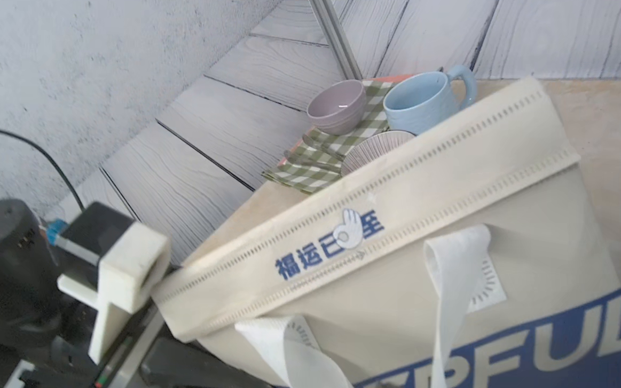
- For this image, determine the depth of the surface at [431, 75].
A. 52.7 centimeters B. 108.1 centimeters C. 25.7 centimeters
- A
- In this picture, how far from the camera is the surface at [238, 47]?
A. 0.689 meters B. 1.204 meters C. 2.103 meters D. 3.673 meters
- A
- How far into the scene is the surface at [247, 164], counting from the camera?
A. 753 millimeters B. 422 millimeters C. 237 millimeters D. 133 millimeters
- A
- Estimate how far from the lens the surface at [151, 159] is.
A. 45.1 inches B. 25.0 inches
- B
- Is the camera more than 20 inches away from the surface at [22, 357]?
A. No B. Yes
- A
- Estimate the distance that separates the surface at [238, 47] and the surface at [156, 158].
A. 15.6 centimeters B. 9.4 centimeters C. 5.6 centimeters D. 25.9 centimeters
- D
